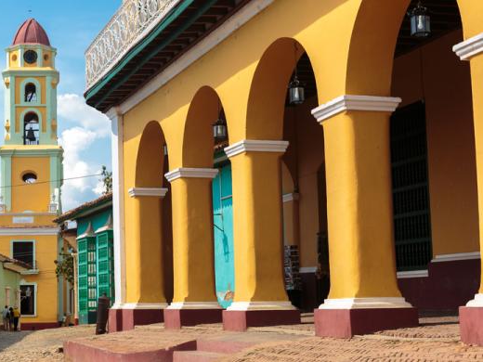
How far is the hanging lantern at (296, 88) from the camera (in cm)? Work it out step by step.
Edge pixels: (296, 71), (296, 104)
Physical size ≈ 36.4 cm
Size in the image = 104 - 71 = 33 px
Focal length ≈ 980 px
Distance = focal length * physical size / size in the image = 980 * 36.4 / 33 = 1081.0 cm
